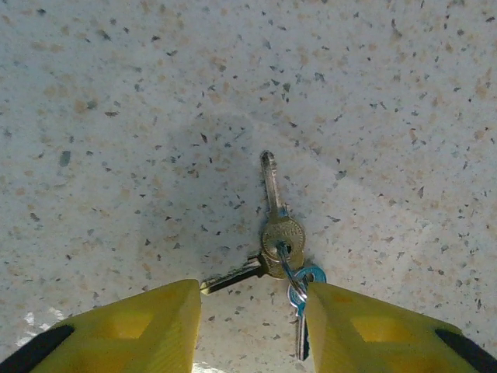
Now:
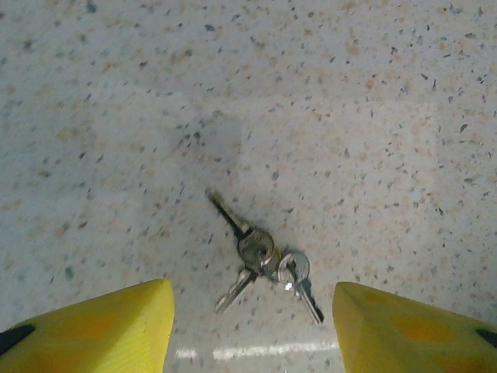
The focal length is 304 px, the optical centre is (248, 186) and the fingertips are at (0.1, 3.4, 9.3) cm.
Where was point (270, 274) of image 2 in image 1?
[281, 278]
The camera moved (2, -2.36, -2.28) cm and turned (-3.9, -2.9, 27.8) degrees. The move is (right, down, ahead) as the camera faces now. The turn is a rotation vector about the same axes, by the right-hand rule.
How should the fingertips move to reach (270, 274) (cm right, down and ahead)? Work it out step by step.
In image 1: (281, 278)
Lens distortion: small
Without the rotation = (281, 278) rotated by (3.9, 2.9, -27.8) degrees = (330, 228)
Shift in x = 330 - 270 = 60 px
Pixels from centre = 330 - 248 = 82 px
Depth = (focal length * move right - pixels from centre * move ahead) / shift = (304 * 2 - 82 * (-2.28)) / 60 = (608 - (-186.96)) / 60 = 794.96 / 60 = 13.2 cm
Right of the camera = (x - centre x) * depth / focal length = (270 - 248) * 13.2 / 304 = 1.0 cm
Down from the camera = (y - centre y) * depth / focal length = (274 - 186) * 13.2 / 304 = 3.8 cm
Offset = (right, down, depth) - fingertips = (1.0, 3.8, 13.2) - (0.1, 3.4, 9.3) = (0.9, 0.4, 3.9) cm
If I closed now, would that point be between the fingertips? no
